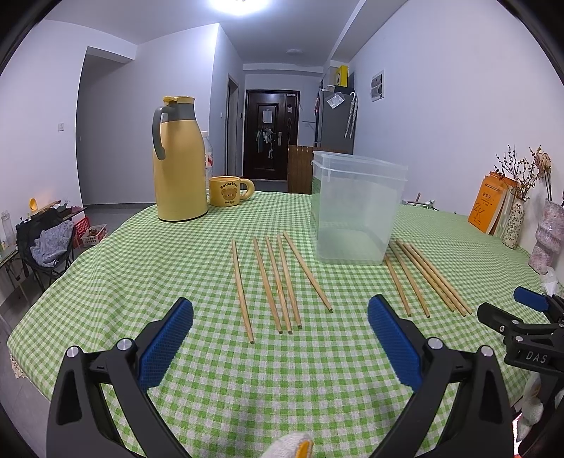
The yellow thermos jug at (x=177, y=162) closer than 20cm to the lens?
no

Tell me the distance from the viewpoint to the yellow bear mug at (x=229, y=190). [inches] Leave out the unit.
23.8

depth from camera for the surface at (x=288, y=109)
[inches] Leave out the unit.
165.4

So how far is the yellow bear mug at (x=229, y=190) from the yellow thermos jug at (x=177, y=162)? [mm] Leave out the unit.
189

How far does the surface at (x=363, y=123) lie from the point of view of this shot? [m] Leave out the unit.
2.462

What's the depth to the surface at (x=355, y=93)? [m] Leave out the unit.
2.582

